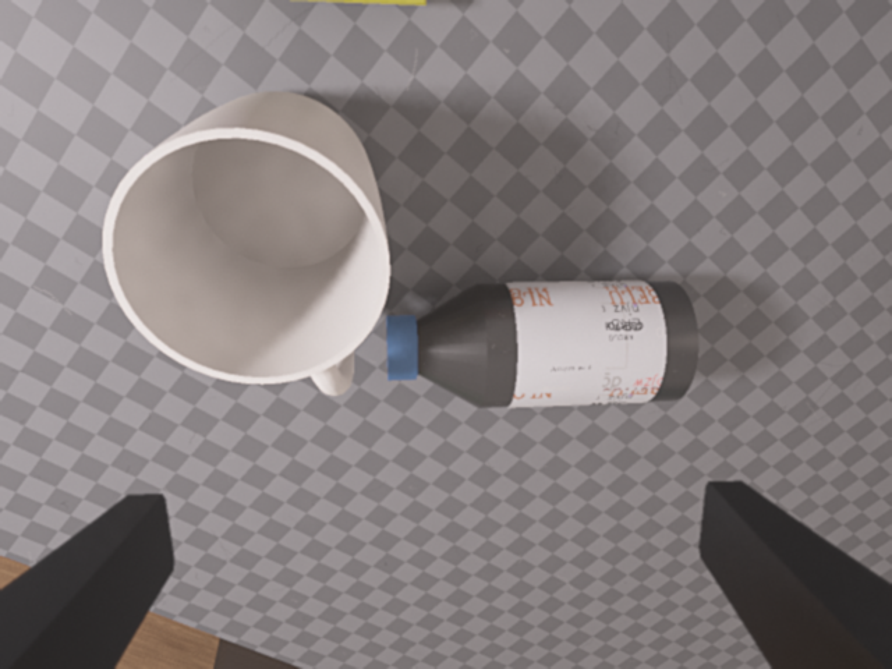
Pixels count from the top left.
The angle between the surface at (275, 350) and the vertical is 1°.
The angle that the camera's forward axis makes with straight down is 31°.
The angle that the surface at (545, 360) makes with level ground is 17°.
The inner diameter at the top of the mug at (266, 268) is 81 mm.
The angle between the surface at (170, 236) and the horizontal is 87°.
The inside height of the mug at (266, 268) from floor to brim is 83 mm.
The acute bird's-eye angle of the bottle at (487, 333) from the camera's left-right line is 2°.
